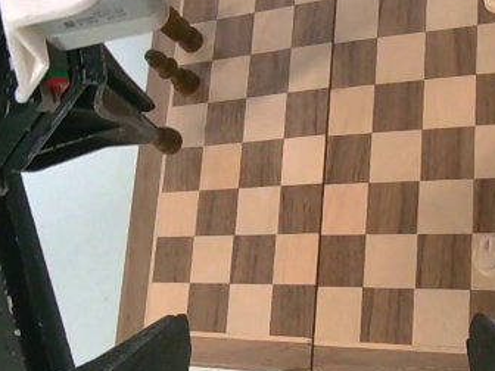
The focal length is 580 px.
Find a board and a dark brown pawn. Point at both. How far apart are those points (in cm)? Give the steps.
Board: pixel (376, 122), depth ≈ 33.8 cm
Dark brown pawn: pixel (167, 66), depth ≈ 36.5 cm
Gap across the image ≈ 13.8 cm
Depth gap = 36.5 − 33.8 = 2.7 cm
Distance = √(gap across the image² + depth gap²) = √(13.8² + 2.7²) = 14.1 cm
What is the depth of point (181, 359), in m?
0.14
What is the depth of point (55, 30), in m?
0.18
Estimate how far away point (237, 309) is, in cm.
35.0
